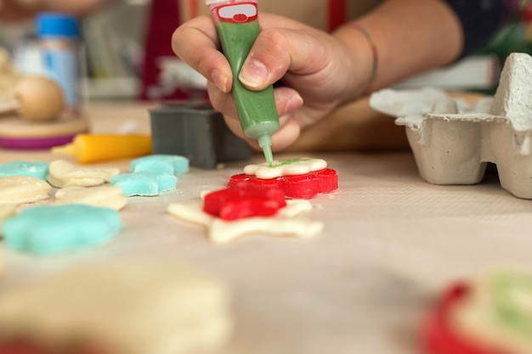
Could you estimate how far the bracelet @ (373, 53) is from the camera (cm)? Roughly is fine. Say it as you would aloud.

fifty-four centimetres

Tell me the distance between the grey cookie cutter @ (195, 135) and the bracelet @ (373, 53). Answer in cm. Roughly is fine. Say it as you would aloud.

fourteen centimetres

I'm trying to figure out if the red object in background @ (296, 183) or the grey cookie cutter is closer to the camera. Which?

the red object in background

Along whichever side is longest, how long is the grey cookie cutter (cm)? Roughly is fine. Say it as you would aloud.

six centimetres

